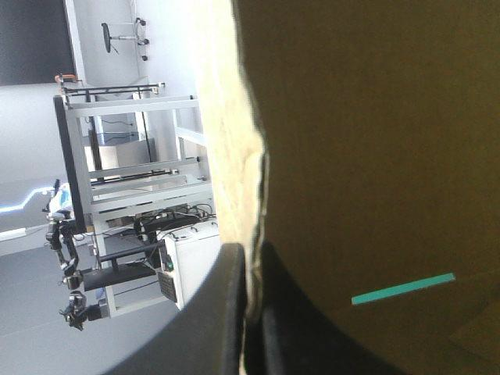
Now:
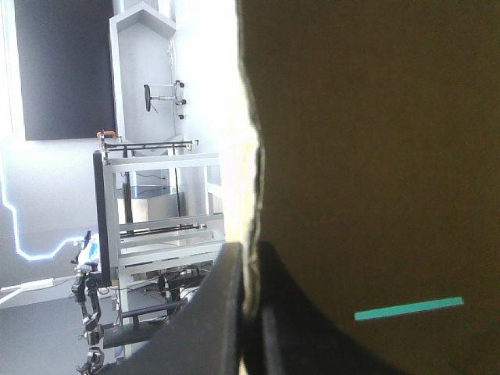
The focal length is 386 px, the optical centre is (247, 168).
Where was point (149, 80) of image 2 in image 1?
[107, 17]
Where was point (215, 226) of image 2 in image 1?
[188, 171]
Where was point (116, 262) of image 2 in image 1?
[89, 209]
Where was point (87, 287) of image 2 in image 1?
[61, 235]
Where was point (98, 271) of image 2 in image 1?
[72, 218]
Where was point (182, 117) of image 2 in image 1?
[146, 58]
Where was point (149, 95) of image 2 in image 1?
[108, 35]
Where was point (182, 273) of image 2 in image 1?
[157, 217]
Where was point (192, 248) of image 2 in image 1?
[166, 192]
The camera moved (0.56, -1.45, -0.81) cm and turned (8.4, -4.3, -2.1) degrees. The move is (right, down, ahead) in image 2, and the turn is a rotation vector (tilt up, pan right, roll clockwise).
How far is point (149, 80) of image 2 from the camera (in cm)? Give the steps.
Same point in image 1: (107, 17)
Lens distortion: small
With the camera's turn undone = (107, 17) rotated by (-8.4, 4.3, 2.1) degrees = (149, 78)
Shift in y = 78 - 80 = -2 px, too small to triangulate
Depth ~ 542.7 cm
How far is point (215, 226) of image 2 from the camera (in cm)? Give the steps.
Same point in image 1: (188, 171)
Lens distortion: small
With the camera's turn undone = (188, 171) rotated by (-8.4, 4.3, 2.1) degrees = (216, 226)
Shift in x = 216 - 215 = 1 px, too small to triangulate
Depth ~ 458.1 cm
